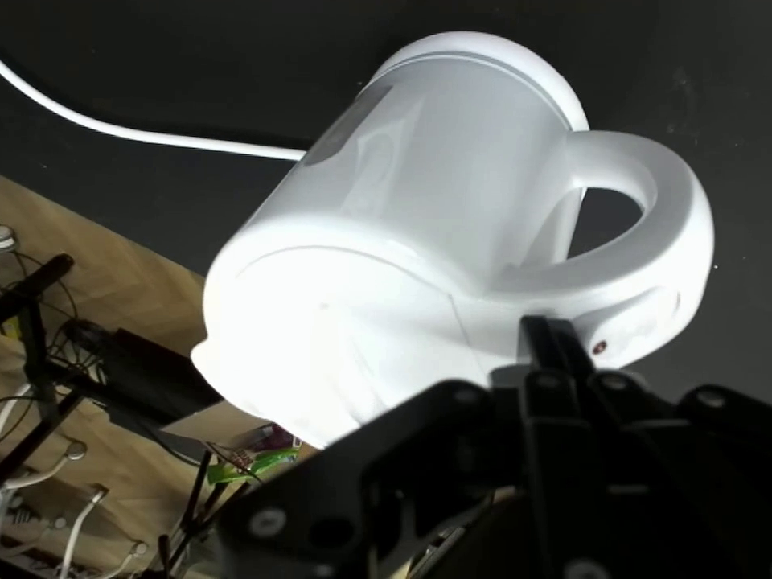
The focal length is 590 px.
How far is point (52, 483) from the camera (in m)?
2.81
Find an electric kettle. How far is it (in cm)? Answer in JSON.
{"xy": [379, 276], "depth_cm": 17.8}
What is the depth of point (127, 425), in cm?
200.8
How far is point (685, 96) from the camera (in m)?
0.29
